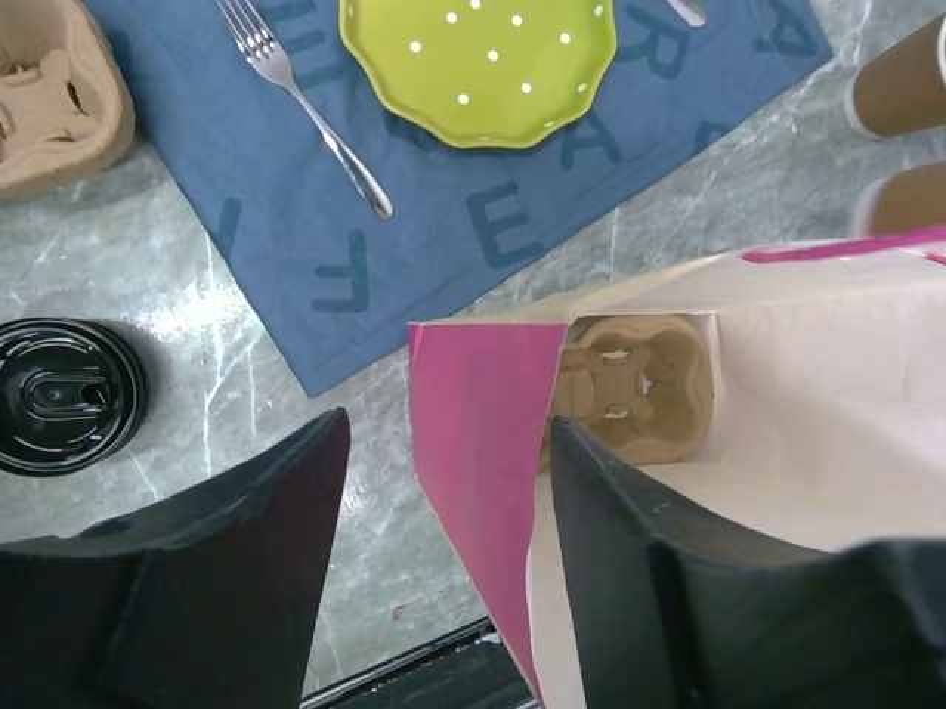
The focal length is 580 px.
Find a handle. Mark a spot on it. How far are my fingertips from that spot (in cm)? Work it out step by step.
Where the fingertips would meet: at (448, 427), depth ~ 14.9 cm
Handle: at (365, 185), depth ~ 39.5 cm
Ahead = object depth - fingertip depth = 39.5 - 14.9 = 24.6 cm
Right of the fingertips ~ -6.6 cm
Down from the fingertips ~ -13.6 cm
Total distance = sqrt(ahead**2 + right**2 + down**2) = sqrt(24.6**2 + (-6.6)**2 + (-13.6)**2) = 28.9 cm
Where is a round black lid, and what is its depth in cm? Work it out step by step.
Position in the image: (74, 384)
Opposite edges: (73, 321), (73, 470)
Apparent size = 470 - 321 = 149 px
Real size ~ 8.6 cm
Distance from the camera = focal length * real size / apparent size = 580 * 8.6 / 149 = 33.5 cm
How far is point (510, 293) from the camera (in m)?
0.427
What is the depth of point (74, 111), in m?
0.335
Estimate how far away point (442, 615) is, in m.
0.424
